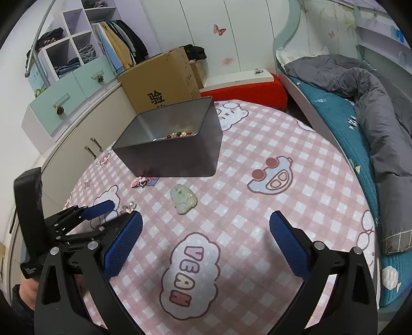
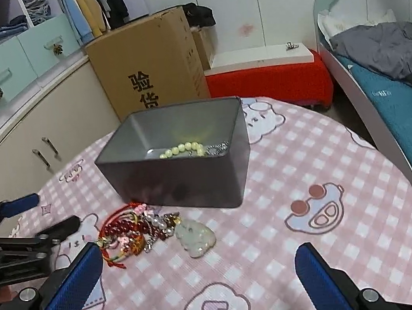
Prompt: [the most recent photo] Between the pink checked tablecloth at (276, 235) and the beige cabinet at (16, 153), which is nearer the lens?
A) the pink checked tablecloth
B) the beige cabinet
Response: A) the pink checked tablecloth

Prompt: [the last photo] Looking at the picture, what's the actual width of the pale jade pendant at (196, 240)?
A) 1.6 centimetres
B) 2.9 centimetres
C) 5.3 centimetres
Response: B) 2.9 centimetres

